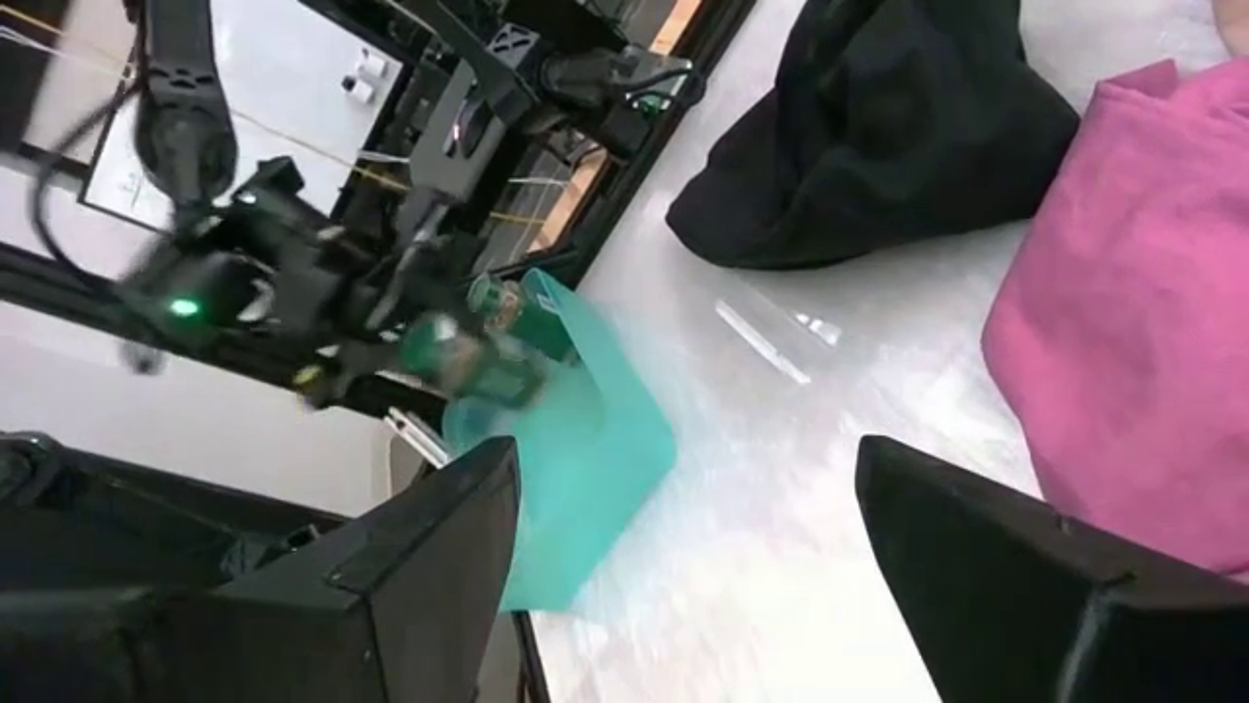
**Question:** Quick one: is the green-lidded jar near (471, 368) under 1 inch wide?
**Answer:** no

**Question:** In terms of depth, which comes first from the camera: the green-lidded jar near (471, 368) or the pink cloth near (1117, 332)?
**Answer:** pink cloth

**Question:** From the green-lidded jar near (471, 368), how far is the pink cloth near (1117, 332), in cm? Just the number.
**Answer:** 38.1

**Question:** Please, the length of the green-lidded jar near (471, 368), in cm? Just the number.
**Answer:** 10.7

